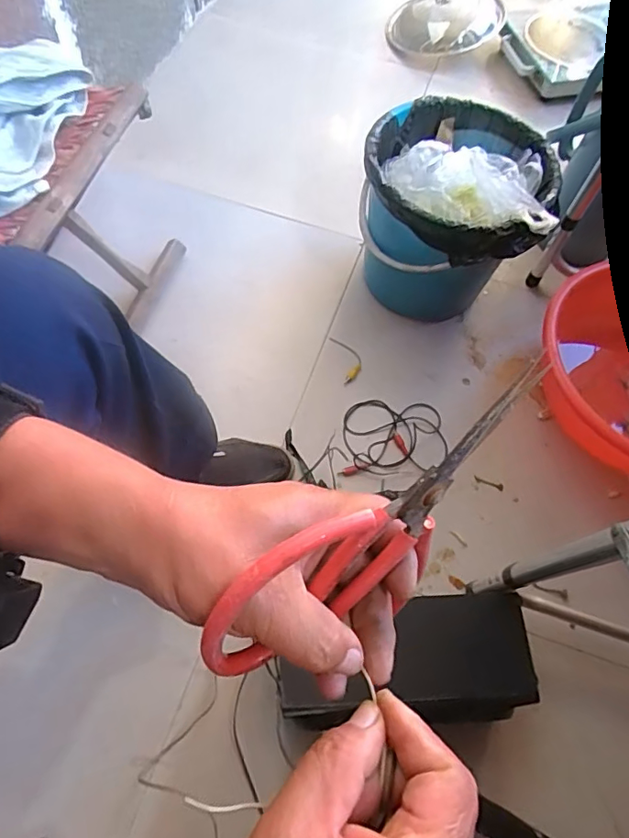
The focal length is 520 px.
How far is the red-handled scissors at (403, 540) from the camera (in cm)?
24.0
